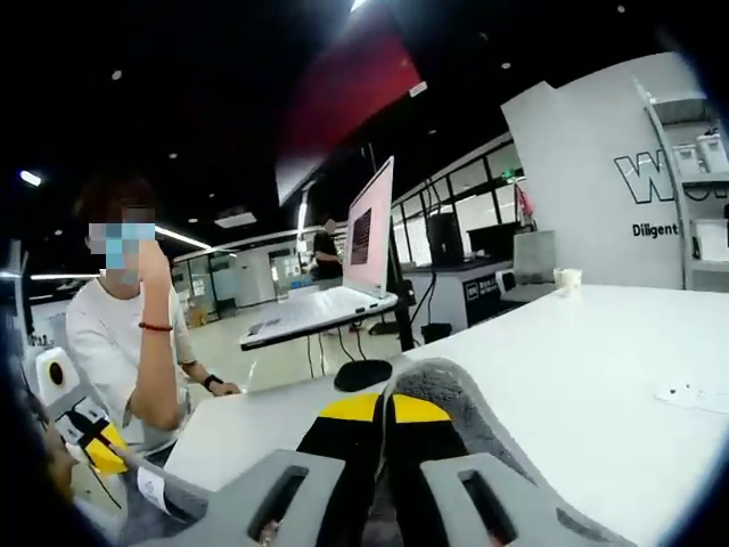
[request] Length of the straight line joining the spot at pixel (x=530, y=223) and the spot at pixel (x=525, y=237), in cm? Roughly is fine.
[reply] ~26 centimetres
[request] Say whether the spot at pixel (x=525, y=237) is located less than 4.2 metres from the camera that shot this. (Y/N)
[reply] Y
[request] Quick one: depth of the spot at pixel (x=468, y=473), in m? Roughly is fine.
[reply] ~0.05 metres
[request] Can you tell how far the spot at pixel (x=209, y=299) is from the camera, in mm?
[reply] ~4401 millimetres
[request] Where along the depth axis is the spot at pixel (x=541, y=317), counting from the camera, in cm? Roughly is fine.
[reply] ~50 centimetres
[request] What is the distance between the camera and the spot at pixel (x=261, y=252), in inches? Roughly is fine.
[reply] ~184 inches
